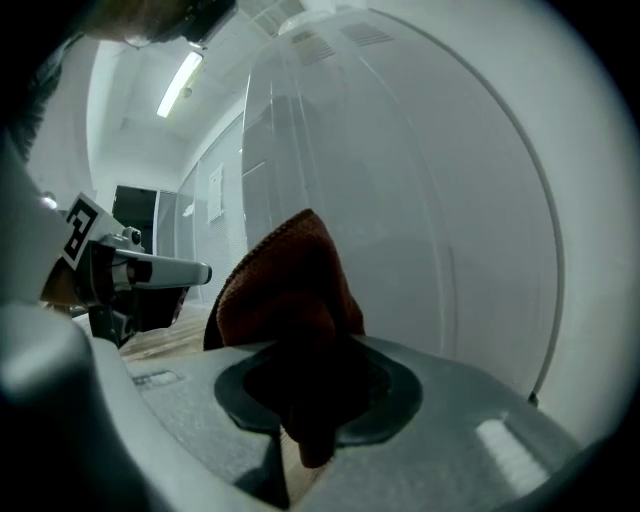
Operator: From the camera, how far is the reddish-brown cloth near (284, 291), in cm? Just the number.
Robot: 9.0
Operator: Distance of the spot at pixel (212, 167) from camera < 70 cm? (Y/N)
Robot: N
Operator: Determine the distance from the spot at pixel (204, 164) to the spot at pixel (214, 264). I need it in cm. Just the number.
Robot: 149.4
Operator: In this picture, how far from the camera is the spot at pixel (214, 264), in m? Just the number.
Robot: 1.507
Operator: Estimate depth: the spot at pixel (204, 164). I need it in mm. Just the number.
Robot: 1637
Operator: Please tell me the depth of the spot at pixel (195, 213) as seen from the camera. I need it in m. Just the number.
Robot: 1.720
